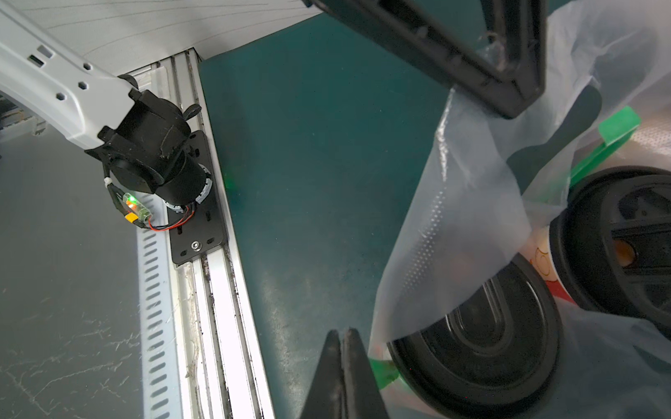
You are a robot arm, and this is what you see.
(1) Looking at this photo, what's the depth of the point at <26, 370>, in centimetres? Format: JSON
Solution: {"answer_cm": 33.6}
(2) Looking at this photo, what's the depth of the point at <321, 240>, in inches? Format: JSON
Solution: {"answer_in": 14.2}
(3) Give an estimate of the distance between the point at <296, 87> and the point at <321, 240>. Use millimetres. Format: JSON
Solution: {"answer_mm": 268}
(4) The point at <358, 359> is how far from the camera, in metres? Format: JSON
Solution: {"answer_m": 0.075}
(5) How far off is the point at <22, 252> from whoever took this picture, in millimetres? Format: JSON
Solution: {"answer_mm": 404}
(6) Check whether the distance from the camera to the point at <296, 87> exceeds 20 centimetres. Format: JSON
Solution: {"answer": true}
